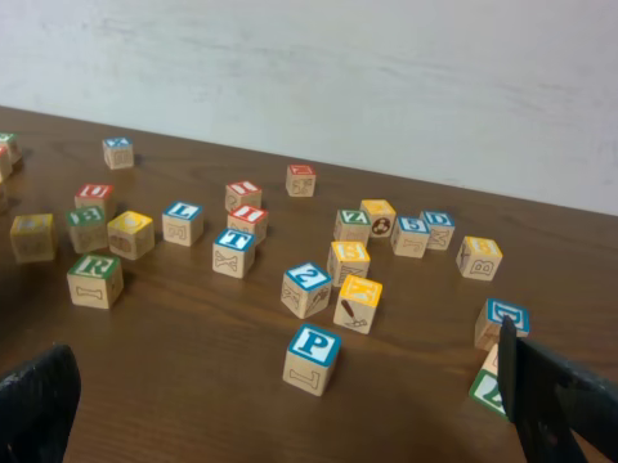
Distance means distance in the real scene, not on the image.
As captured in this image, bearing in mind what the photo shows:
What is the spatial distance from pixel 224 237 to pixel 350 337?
0.454 feet

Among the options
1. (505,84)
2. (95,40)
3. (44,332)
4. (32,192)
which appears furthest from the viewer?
(95,40)

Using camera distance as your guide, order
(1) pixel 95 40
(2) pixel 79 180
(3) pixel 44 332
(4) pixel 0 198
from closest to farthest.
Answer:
(3) pixel 44 332 → (4) pixel 0 198 → (2) pixel 79 180 → (1) pixel 95 40

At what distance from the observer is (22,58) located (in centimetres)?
61.3

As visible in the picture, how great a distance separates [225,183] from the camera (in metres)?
0.53

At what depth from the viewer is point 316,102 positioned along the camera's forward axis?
582 mm

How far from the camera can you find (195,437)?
24.5cm

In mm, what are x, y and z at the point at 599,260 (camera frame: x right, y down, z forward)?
(330, 33, 491)

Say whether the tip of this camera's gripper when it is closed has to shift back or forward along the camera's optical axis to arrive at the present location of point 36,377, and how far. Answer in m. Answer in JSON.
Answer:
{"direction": "back", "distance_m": 0.019}

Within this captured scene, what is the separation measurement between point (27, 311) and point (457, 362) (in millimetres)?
332

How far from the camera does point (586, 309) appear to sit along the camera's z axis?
41.0 centimetres

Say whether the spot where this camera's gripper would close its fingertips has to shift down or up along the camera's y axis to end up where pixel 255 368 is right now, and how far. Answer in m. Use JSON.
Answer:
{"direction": "down", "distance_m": 0.062}

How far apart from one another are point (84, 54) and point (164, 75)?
126 mm

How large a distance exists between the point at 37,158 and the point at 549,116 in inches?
25.97

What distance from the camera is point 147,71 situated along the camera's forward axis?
23.39 inches

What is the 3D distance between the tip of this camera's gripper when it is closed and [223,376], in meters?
0.21

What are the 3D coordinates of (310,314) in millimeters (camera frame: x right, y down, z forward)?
(1, 68, 343)

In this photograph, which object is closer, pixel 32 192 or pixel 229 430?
pixel 229 430

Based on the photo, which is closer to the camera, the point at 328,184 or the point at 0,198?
the point at 0,198

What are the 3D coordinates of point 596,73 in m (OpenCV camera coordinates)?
(0.346, -0.190, 0.518)

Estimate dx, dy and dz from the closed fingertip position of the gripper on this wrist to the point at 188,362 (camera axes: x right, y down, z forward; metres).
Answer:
(-0.080, 0.058, 0.196)

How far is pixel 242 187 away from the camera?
0.45 metres

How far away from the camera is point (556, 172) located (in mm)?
585

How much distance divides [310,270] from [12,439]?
284mm

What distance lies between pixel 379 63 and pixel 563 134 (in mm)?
257

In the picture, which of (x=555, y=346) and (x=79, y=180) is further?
(x=79, y=180)

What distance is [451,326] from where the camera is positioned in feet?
1.19
